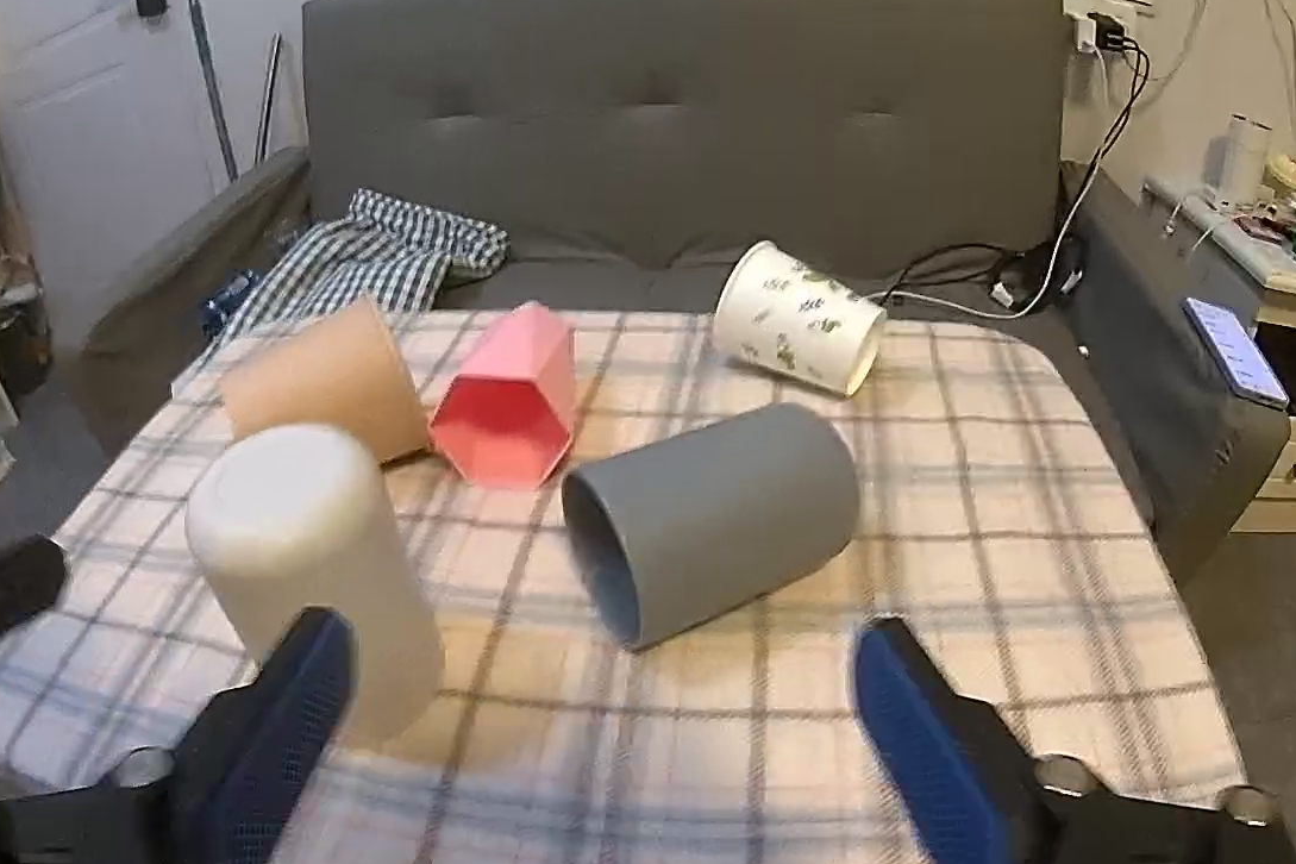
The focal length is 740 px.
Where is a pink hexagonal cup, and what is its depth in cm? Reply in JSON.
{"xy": [512, 412], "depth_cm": 35.2}
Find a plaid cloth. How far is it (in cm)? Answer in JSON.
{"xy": [725, 764], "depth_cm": 22.8}
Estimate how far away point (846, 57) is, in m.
0.84
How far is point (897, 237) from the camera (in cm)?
92.9
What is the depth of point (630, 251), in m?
1.03
